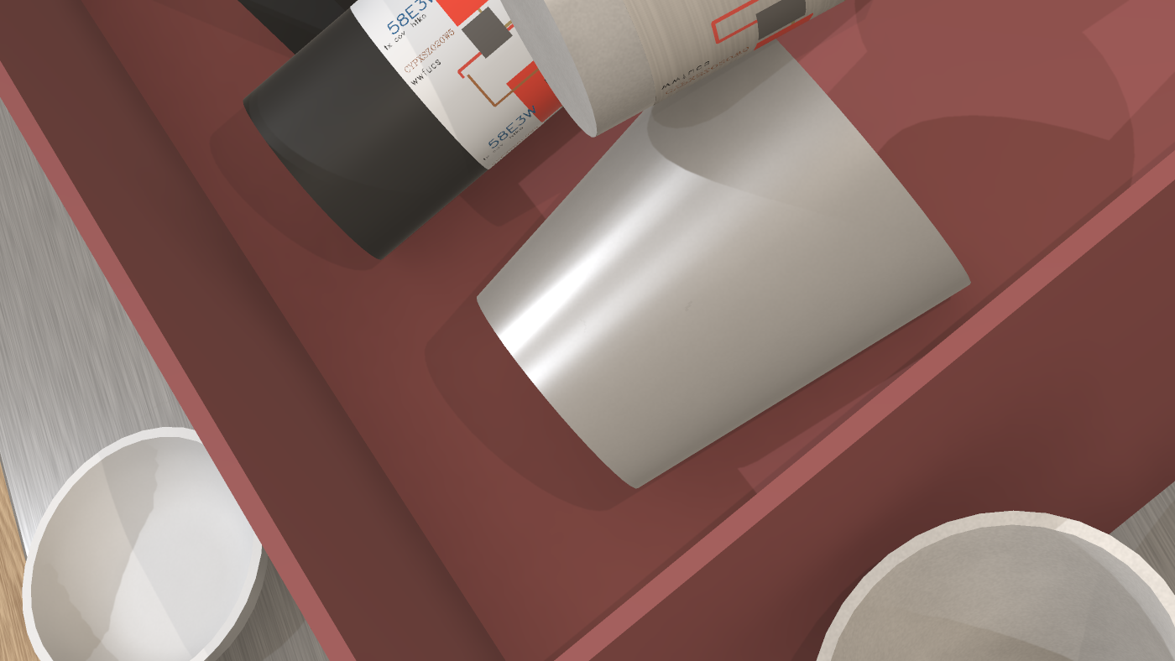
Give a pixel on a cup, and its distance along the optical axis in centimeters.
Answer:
(715, 267), 51.9 centimeters

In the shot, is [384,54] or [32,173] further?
[32,173]

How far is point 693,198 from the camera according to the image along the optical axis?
52.0 centimetres

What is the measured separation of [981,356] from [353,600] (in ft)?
0.500

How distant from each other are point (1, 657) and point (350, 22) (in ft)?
3.429

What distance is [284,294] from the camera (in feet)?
2.190

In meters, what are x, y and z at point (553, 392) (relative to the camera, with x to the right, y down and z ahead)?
(-0.008, 0.015, 0.529)

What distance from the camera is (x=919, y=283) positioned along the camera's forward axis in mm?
529

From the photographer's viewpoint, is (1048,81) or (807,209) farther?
(1048,81)

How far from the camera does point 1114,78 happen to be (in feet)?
1.908

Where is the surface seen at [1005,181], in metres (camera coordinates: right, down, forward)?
(0.108, -0.039, 0.583)

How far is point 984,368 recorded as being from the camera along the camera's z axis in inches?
17.61

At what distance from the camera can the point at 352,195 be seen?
613 millimetres

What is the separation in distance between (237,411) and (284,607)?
11.0 cm

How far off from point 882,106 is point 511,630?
17.2 centimetres

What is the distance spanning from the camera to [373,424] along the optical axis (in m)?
0.635

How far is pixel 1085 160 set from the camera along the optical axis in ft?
1.889
